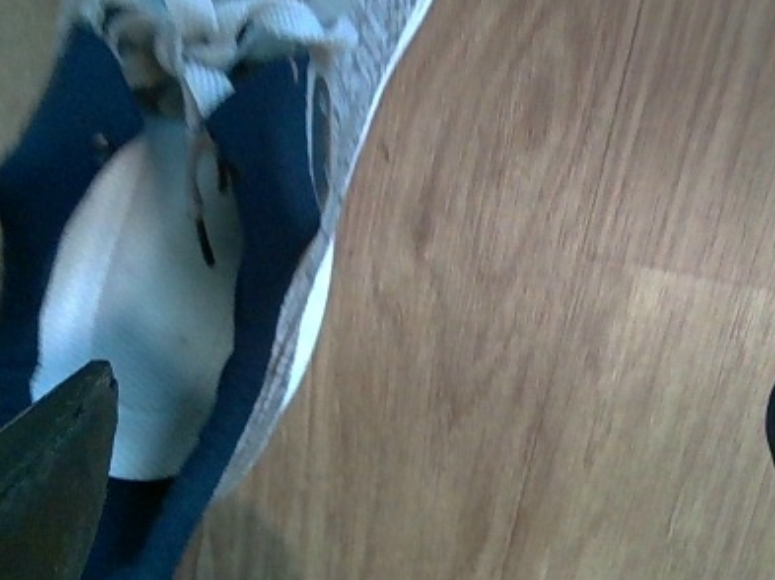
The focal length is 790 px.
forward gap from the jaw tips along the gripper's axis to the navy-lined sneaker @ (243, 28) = 6.2 cm
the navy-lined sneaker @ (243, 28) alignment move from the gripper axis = left: 3.2 cm / up: 2.8 cm
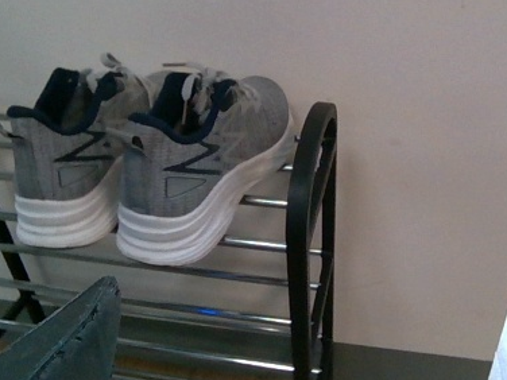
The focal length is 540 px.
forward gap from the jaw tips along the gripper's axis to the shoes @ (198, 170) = 28.5 cm
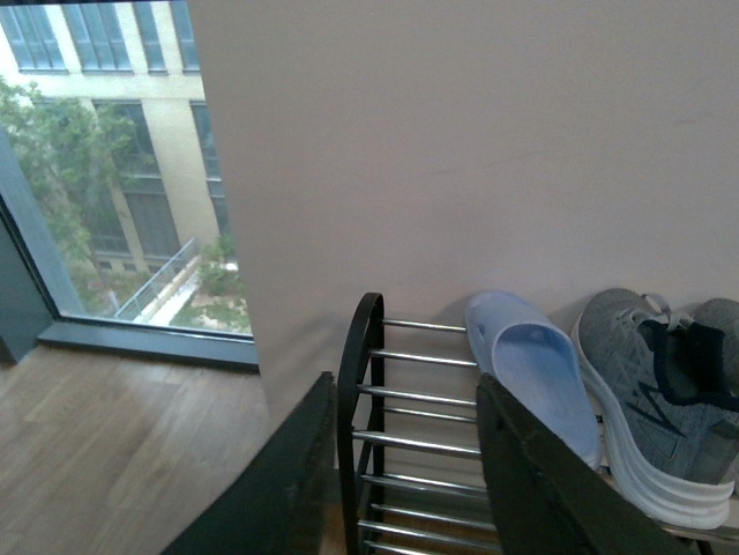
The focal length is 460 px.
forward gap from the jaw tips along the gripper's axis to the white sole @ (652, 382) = 19.7 cm
